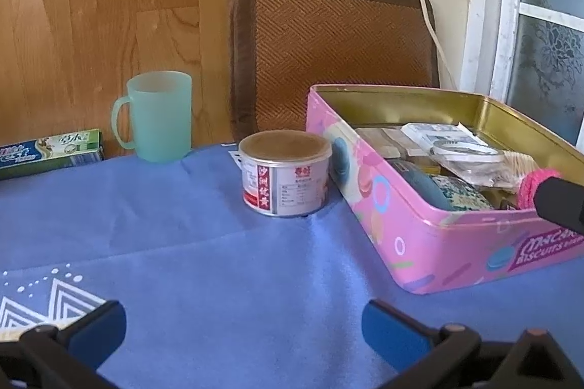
> Of the green mug near column 159, row 117 and the round can near column 285, row 180, how many sit further left in the photo than the round can near column 285, row 180: one or none?
One.
> If the arms must not cross, with one working from the image's left and the other from its right, which object goes to the left arm, the round can near column 285, row 180 or the green mug near column 159, row 117?
The green mug.
> Suppose the image is mirrored so that its top and bottom trade places. Is the open pink biscuit tin near column 458, row 243 then on the right or left side?
Right.
